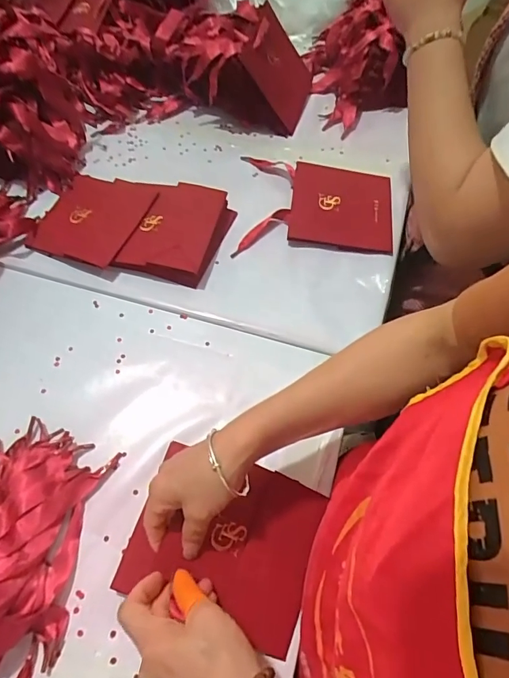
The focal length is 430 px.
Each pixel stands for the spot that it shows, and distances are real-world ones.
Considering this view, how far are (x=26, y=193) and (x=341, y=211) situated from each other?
447 mm

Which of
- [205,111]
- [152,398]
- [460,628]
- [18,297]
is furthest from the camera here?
[205,111]

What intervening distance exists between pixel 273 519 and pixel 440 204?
0.34 meters

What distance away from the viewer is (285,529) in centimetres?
39.4

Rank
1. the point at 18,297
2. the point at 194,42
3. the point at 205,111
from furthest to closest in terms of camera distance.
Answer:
the point at 205,111, the point at 194,42, the point at 18,297

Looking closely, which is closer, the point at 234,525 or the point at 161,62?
the point at 234,525

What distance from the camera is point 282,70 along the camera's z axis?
67.0 cm

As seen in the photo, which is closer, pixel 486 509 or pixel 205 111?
pixel 486 509

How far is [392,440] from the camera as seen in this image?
296 mm

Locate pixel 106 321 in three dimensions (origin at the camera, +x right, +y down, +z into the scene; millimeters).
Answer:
(-183, -22, 531)

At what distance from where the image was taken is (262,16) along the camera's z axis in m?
0.62

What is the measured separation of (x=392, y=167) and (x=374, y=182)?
0.09 meters

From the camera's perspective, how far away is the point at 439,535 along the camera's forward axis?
6.75 inches

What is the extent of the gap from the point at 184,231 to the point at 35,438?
0.30 meters

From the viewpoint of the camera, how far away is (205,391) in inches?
19.32

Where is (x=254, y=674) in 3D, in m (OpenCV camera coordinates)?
(0.000, 0.212, 0.270)

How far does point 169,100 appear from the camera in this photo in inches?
28.12

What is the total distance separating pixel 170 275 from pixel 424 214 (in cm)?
30.2

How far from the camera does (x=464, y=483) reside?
0.543 ft

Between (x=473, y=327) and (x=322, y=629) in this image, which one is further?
(x=322, y=629)

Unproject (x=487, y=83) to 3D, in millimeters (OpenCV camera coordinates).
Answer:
(225, -246, 412)

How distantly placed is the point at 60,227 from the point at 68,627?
1.530 ft

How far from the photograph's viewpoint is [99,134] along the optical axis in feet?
2.24
